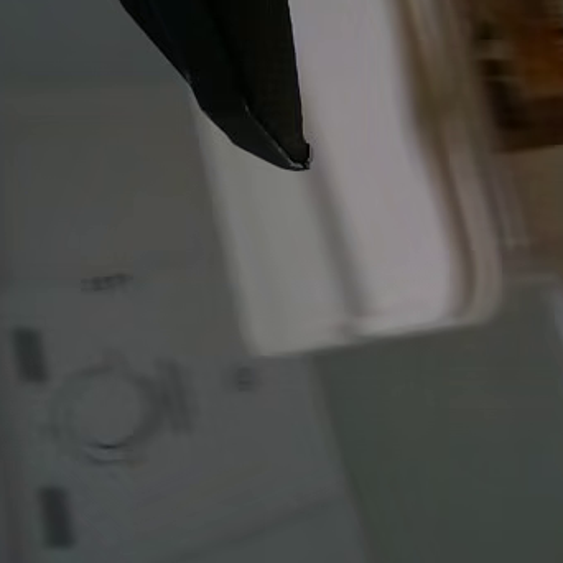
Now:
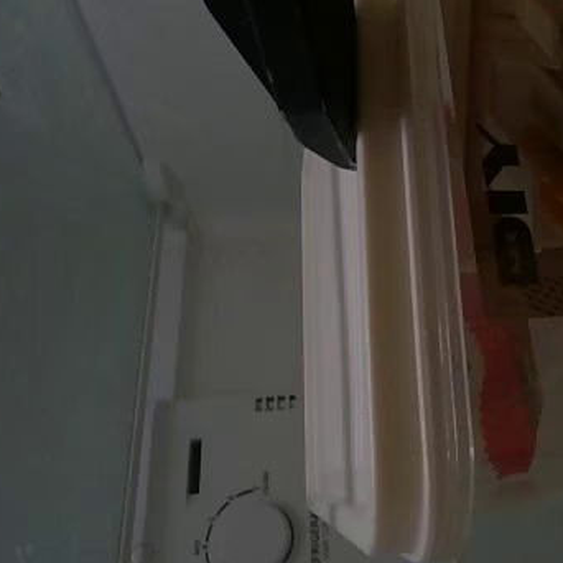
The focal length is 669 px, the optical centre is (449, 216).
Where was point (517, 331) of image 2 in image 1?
moved
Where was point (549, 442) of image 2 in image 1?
moved
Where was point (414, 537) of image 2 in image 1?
moved
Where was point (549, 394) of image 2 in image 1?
moved
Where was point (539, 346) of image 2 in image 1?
moved
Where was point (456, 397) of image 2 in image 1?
moved
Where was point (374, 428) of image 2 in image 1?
moved
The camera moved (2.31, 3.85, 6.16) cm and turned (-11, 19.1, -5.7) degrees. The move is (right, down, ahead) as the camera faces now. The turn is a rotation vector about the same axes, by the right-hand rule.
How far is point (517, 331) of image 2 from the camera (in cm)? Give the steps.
Match in image 1: it moved, so can't triangulate
Depth by eye ≈ 9.1 cm
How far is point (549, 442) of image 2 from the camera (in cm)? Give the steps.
Match in image 1: it moved, so can't triangulate
Depth by eye ≈ 9.1 cm
